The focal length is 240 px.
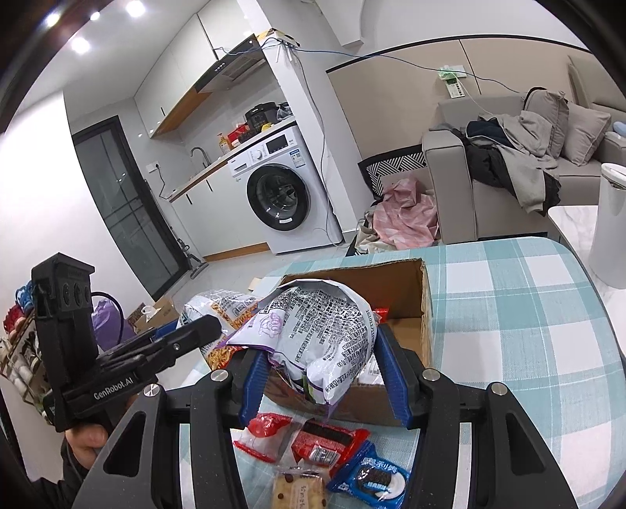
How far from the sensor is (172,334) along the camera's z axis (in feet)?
0.544

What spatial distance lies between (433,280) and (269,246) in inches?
78.67

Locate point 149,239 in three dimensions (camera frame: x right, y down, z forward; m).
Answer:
(-2.092, -0.375, 2.309)

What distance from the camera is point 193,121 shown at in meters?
2.488

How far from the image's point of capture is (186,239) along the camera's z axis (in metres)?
2.773

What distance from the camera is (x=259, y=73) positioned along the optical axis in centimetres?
193.7

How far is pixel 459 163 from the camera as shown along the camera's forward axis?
1.086 m

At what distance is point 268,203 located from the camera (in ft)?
6.349

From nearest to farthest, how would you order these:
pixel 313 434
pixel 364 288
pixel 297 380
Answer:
1. pixel 297 380
2. pixel 313 434
3. pixel 364 288

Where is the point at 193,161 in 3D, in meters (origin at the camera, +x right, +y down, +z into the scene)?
(-1.882, -1.586, 2.837)

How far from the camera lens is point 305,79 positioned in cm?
141.7

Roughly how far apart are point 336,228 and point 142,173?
99.55 inches

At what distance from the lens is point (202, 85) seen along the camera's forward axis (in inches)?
68.20

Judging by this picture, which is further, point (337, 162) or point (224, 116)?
point (224, 116)

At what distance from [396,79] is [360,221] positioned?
148.4cm

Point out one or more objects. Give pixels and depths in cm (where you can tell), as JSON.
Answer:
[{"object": "blue cookie pack", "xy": [372, 478]}, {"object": "box", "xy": [395, 282], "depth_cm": 30.6}, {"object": "biscuit", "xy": [299, 491]}]

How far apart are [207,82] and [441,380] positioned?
2876 mm

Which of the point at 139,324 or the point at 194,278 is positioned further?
the point at 194,278
